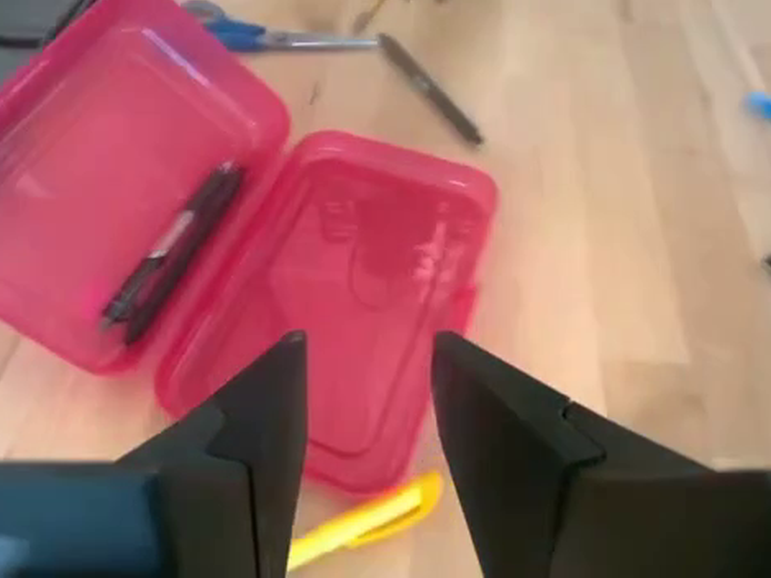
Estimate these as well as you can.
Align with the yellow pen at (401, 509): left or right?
right
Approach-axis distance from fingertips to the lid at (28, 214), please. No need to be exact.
0.18 meters
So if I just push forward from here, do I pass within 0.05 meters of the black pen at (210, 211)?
no
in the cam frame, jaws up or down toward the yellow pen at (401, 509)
down
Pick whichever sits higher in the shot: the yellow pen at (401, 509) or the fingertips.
the fingertips
